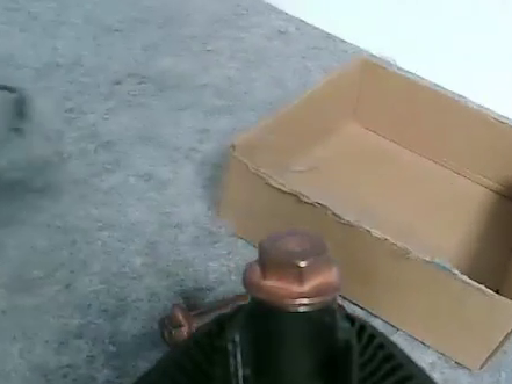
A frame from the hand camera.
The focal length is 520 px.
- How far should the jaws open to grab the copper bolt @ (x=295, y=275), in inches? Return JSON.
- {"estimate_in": 0.8}
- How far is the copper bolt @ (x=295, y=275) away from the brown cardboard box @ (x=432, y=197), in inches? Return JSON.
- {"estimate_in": 9.5}
